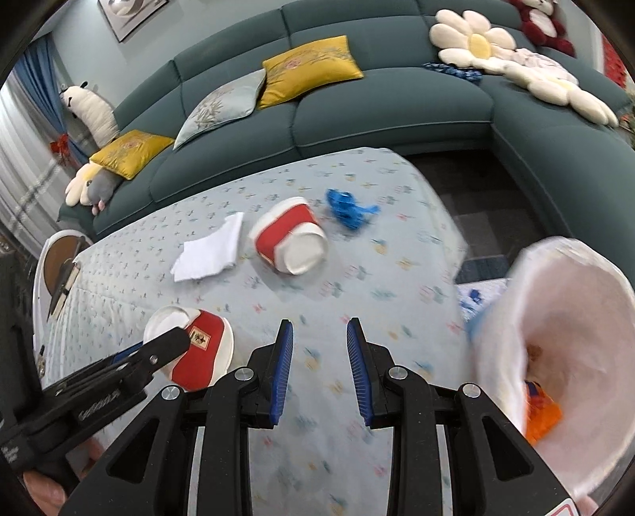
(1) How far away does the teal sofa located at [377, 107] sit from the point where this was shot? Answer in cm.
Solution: 62.7 centimetres.
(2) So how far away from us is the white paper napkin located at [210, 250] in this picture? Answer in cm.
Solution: 33.2 centimetres.
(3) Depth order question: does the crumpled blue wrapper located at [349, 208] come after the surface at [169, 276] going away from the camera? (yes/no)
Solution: No.
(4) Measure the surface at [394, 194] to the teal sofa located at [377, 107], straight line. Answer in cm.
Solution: 52.5 centimetres.
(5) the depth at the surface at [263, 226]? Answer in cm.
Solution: 28.2 centimetres.
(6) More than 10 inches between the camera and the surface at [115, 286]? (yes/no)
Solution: Yes.
